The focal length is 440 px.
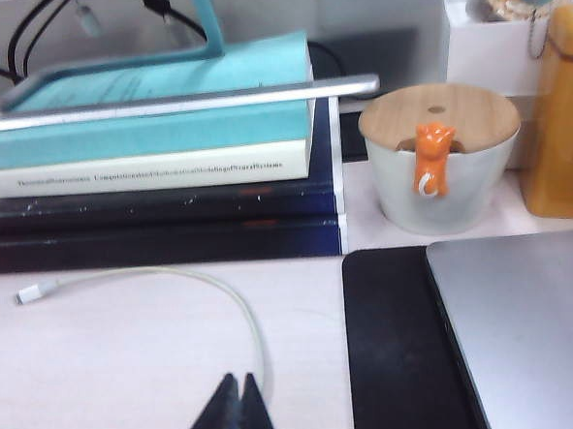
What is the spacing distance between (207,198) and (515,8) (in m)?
0.254

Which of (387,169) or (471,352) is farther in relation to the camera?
(387,169)

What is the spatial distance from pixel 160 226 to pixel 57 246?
0.079 meters

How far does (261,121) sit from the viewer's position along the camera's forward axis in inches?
12.24

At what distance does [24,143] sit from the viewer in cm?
32.6

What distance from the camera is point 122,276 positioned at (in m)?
0.329

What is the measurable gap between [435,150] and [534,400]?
0.134 metres

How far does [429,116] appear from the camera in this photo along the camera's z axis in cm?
30.2

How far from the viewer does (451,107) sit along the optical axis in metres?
0.309

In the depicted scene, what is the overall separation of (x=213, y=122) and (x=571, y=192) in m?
0.254

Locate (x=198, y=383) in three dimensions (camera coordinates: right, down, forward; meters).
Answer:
(-0.049, 0.094, 0.248)

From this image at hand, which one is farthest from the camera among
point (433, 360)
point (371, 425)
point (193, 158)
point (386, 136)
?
point (193, 158)

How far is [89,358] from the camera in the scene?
0.888 feet

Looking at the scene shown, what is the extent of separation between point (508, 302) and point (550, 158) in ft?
0.394

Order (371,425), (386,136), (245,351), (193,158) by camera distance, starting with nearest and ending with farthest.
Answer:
(371,425) < (245,351) < (386,136) < (193,158)

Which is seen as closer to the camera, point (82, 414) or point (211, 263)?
point (82, 414)

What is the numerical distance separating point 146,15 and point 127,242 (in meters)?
0.265

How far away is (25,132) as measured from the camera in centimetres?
32.8

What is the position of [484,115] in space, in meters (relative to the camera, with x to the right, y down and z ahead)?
(0.132, -0.066, 0.295)

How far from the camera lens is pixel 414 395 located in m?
0.224

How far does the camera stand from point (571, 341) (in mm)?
215

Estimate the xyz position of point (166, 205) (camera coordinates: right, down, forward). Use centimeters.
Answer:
(-8.8, -0.6, 32.1)

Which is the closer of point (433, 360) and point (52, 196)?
point (433, 360)
